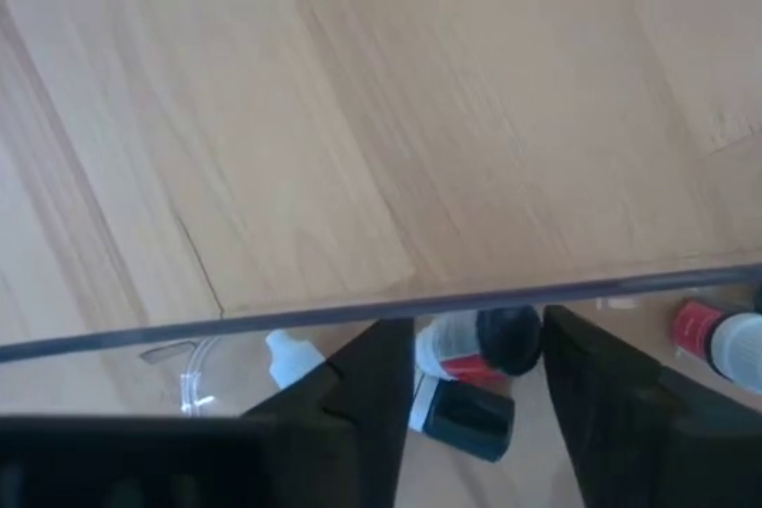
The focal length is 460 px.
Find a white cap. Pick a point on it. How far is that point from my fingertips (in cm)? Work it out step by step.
Where the fingertips would meet: at (481, 330), depth ~ 10.9 cm
White cap: at (299, 359), depth ~ 14.2 cm
Forward = object depth - fingertip depth = 14.2 - 10.9 = 3.3 cm
Right of the fingertips ~ -5.3 cm
Down from the fingertips ~ 1.5 cm
Total distance = sqrt(forward**2 + right**2 + down**2) = sqrt(3.3**2 + (-5.3)**2 + 1.5**2) = 6.4 cm
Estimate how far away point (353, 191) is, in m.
0.15
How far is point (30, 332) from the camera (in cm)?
16.6
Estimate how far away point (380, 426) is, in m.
0.07
